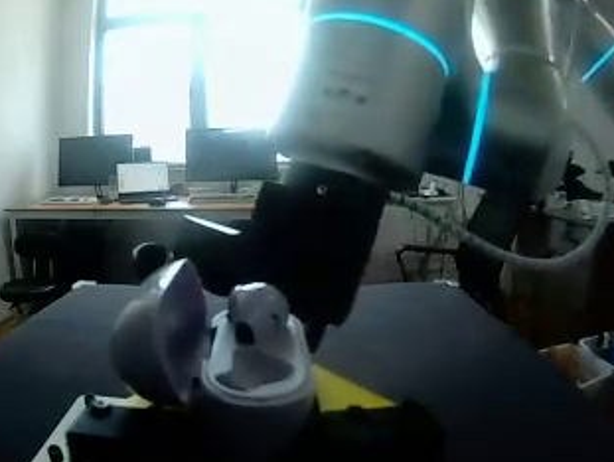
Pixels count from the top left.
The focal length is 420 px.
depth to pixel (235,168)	8.2 feet
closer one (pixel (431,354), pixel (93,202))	Pixel (431,354)
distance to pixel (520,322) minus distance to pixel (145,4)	-2.1 feet
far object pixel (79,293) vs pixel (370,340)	Pixel (79,293)
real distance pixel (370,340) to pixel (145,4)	10.3 feet
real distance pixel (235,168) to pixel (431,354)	7.2 feet
